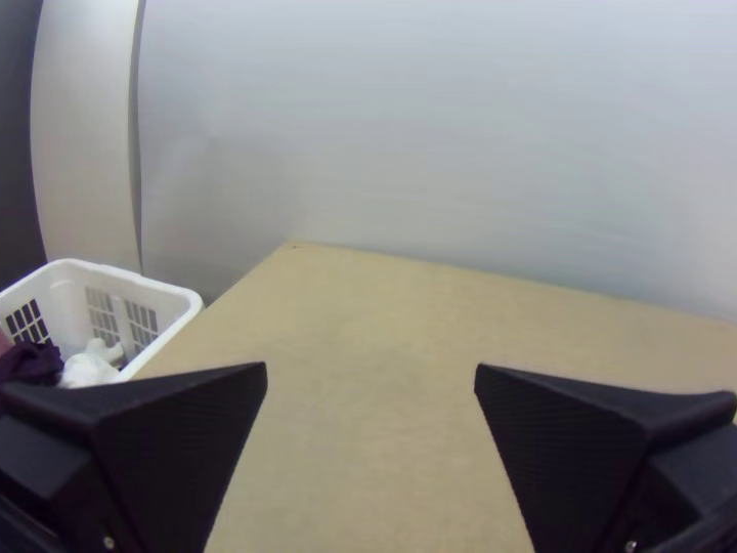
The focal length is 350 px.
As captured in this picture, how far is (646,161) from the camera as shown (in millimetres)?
459

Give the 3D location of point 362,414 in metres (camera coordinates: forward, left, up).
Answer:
(0.278, 0.005, -0.114)

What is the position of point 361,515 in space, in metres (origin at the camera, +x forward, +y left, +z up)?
(0.192, 0.004, -0.155)

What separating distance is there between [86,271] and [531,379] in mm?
656

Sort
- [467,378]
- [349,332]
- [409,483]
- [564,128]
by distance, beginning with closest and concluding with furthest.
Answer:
[409,483] → [467,378] → [349,332] → [564,128]

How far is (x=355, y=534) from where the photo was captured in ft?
0.59

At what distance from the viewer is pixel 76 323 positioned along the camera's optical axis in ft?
1.61

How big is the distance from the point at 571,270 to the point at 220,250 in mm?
671

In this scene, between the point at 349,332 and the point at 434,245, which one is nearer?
the point at 349,332

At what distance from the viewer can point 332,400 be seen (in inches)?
11.37

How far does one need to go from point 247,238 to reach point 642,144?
0.75 metres

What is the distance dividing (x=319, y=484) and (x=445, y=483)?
0.09m

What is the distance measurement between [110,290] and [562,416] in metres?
0.61

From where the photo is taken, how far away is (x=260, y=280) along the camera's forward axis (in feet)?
1.57

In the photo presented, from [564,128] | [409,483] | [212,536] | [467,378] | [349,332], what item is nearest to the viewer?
[212,536]

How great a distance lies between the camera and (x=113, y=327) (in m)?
0.49

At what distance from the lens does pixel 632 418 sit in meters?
0.04

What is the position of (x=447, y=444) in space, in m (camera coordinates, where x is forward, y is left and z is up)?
(0.251, -0.063, -0.133)

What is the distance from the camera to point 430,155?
0.53m

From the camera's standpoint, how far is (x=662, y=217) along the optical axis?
490 millimetres

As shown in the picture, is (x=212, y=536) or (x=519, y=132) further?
(x=519, y=132)

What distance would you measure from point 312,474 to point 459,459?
0.11 metres
